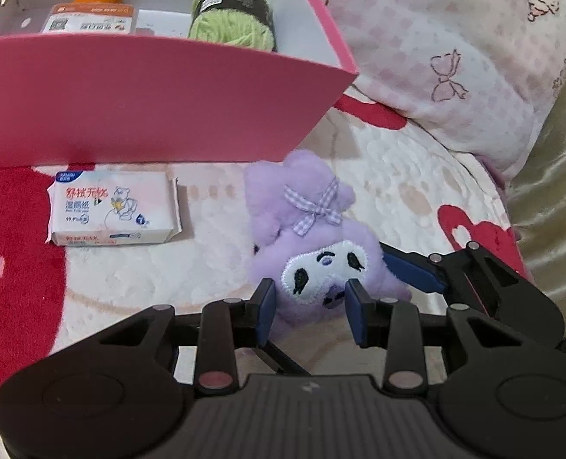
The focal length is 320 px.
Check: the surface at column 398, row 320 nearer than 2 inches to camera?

No.

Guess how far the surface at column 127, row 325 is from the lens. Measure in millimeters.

Roughly 83 millimeters.

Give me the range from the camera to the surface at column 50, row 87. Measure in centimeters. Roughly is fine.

Roughly 12 centimeters.

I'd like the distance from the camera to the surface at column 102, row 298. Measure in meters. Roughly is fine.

Roughly 0.17 meters.

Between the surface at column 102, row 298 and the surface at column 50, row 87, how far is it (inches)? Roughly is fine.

Roughly 5 inches.

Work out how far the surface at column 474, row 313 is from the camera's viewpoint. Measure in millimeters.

Roughly 82 millimeters.

